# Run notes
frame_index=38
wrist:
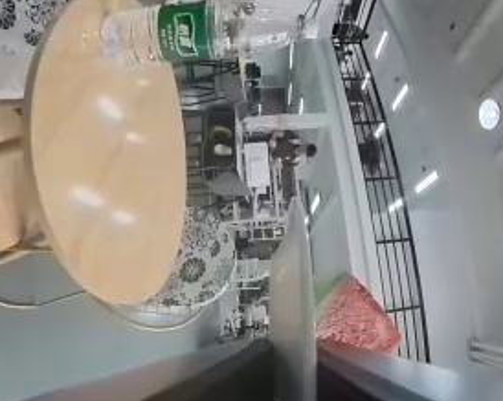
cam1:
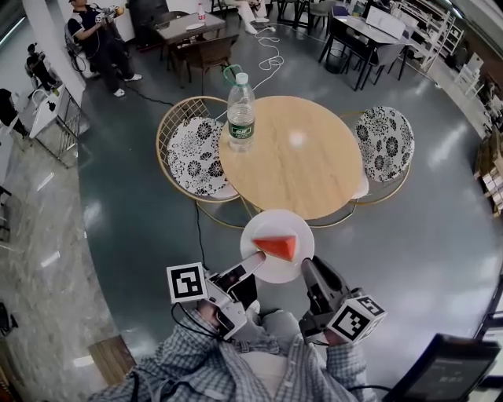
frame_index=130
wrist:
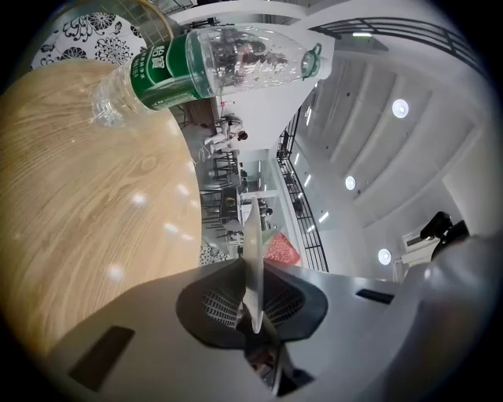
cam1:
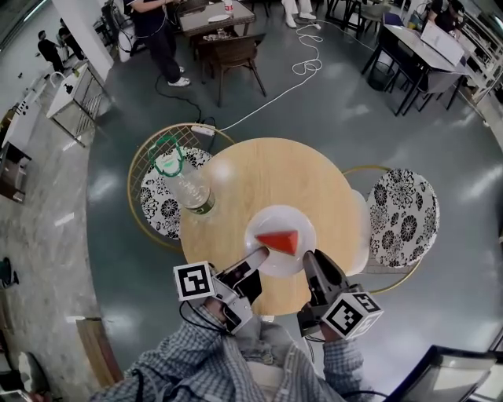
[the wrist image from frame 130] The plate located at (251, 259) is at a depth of 3.7 in.
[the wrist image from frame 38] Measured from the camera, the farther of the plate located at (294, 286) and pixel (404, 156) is pixel (404, 156).
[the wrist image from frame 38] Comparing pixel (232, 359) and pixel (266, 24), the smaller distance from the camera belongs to pixel (232, 359).
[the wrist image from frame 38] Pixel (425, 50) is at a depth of 193.4 in.
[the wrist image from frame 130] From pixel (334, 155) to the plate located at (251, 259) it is 252.8 in.
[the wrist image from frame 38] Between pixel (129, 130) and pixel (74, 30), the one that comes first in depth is pixel (74, 30).
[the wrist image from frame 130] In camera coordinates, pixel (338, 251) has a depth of 150.1 in.
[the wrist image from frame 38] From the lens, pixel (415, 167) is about 195.4 in away.
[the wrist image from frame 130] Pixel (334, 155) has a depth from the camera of 183.4 in.
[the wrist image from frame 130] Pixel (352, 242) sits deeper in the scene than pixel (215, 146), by 33.9 in.
